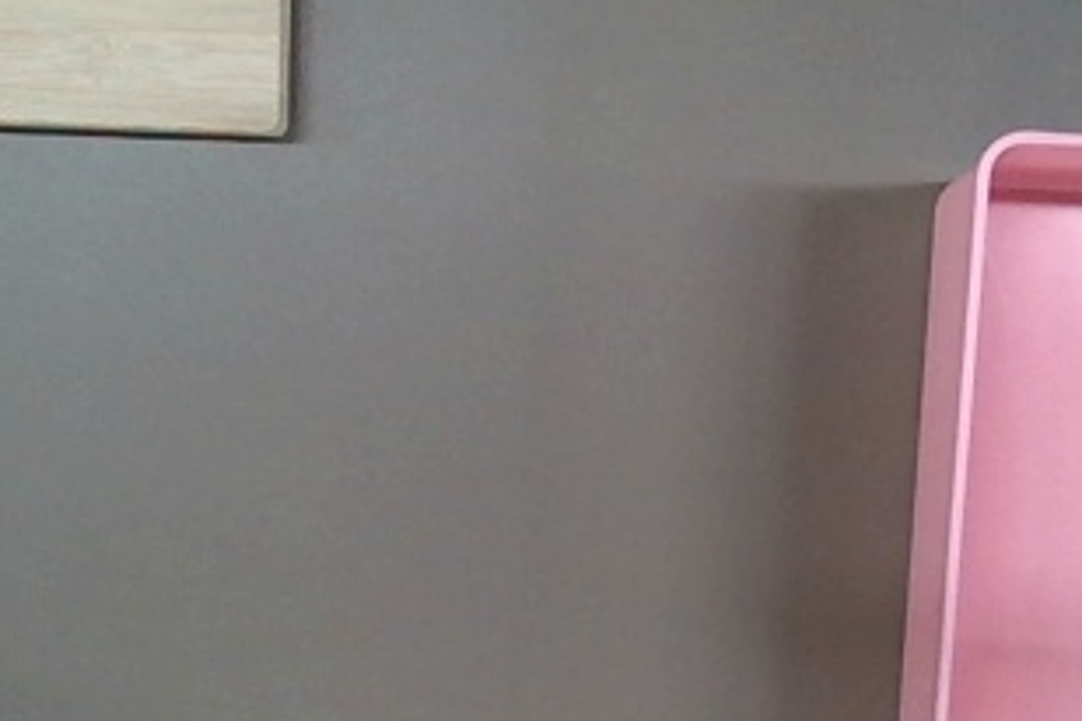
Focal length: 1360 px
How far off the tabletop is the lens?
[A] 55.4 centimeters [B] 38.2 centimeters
[A]
